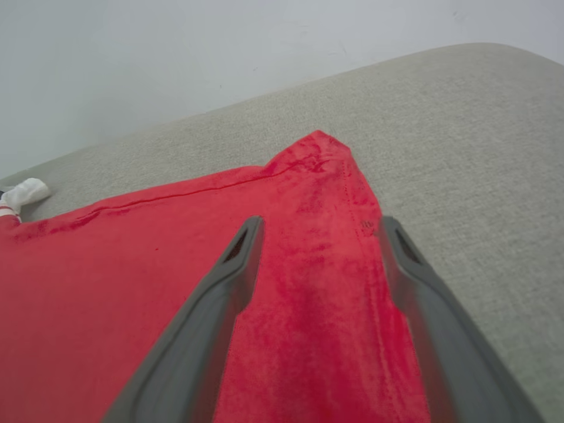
[request] Point to a pale wall. Not visible? Then just say "not visible".
[reply] (x=118, y=58)
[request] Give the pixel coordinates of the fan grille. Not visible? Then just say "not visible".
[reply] not visible
